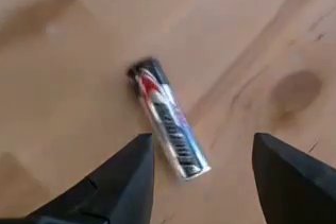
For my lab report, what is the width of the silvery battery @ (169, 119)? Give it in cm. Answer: 1.3 centimetres.
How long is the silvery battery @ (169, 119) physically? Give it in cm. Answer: 5.2 centimetres.
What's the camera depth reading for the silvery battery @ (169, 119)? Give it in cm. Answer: 13.3 centimetres.
